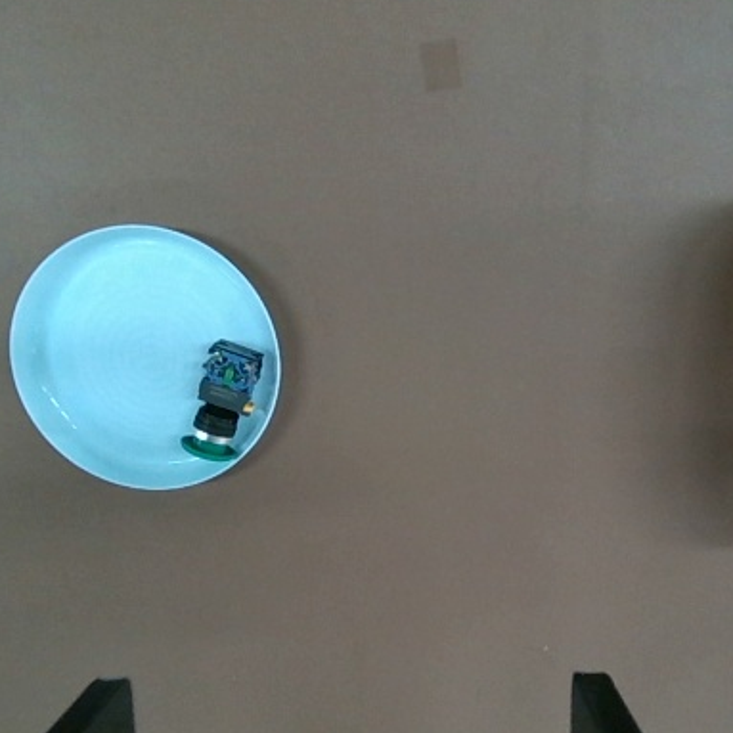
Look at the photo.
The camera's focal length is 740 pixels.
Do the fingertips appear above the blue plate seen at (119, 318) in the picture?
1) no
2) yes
1
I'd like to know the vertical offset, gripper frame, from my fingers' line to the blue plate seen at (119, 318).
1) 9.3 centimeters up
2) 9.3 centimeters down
1
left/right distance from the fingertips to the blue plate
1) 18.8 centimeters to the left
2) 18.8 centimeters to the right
1
